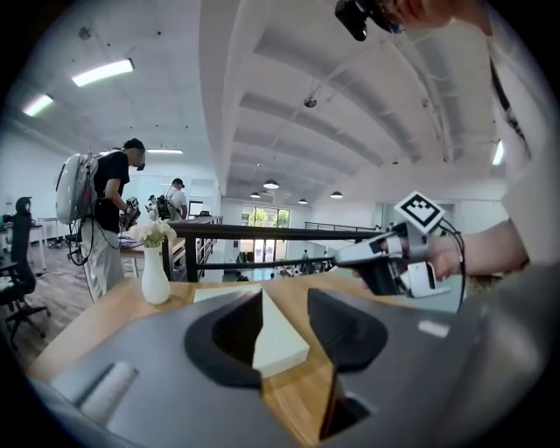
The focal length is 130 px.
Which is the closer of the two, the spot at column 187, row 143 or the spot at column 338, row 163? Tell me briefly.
The spot at column 187, row 143, it seems.
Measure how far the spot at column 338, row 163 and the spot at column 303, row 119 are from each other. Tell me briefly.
That's roughly 296 cm.
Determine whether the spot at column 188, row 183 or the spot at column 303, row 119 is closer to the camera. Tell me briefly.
Looks like the spot at column 303, row 119.
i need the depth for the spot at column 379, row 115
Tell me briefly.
I'd say 214 cm.
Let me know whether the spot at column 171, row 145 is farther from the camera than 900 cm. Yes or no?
No.
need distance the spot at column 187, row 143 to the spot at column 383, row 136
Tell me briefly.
approx 650 cm
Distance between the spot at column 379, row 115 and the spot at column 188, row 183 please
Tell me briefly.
Around 620 cm, point to point.
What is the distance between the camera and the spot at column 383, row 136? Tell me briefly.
Maybe 288 cm.
